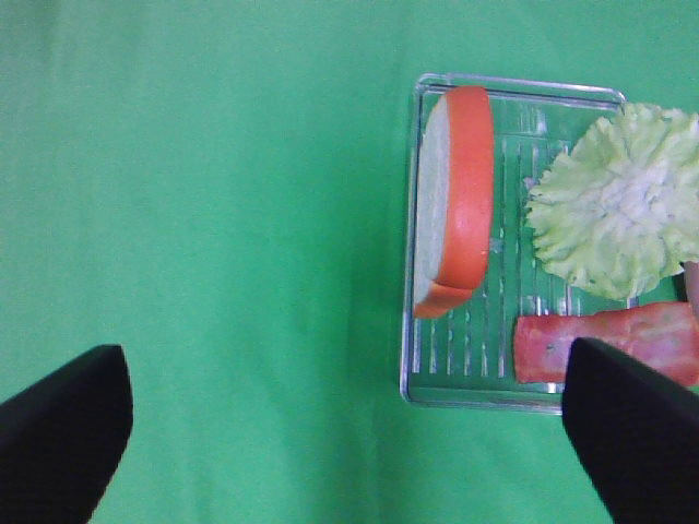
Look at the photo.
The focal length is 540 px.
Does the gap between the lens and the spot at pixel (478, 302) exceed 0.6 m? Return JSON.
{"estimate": false}
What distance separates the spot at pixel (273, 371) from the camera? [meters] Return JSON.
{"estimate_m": 0.328}
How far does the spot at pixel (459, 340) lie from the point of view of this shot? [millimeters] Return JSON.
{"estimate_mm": 344}
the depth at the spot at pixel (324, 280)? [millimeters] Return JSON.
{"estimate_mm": 342}
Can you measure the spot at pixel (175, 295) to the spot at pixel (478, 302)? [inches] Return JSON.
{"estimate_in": 7.5}
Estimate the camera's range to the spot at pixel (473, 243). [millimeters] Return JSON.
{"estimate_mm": 224}
